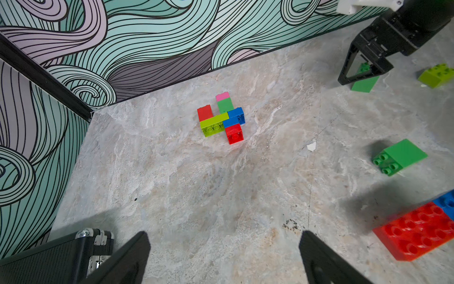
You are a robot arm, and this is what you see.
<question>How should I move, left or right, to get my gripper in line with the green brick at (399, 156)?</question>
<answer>right</answer>
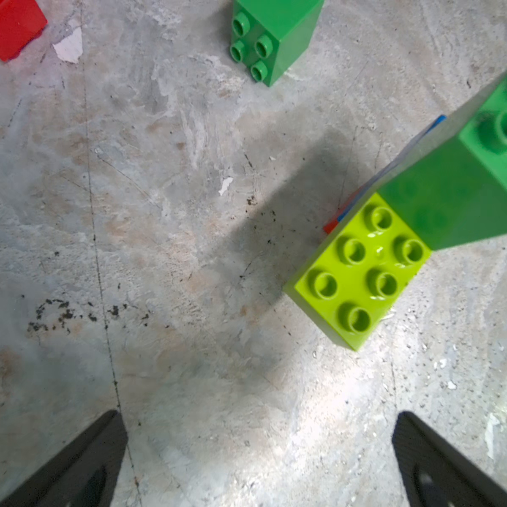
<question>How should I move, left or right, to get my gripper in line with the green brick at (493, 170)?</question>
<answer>right</answer>
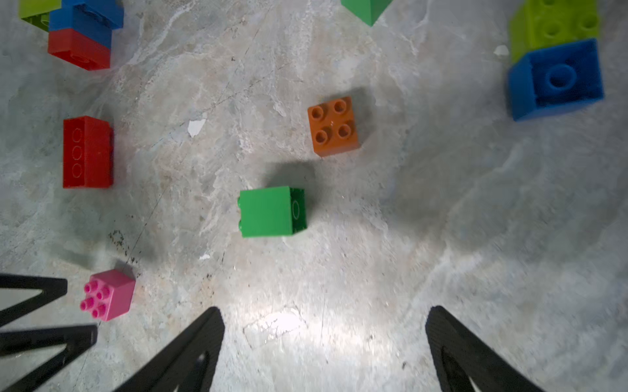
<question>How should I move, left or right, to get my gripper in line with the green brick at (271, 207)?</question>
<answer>left</answer>
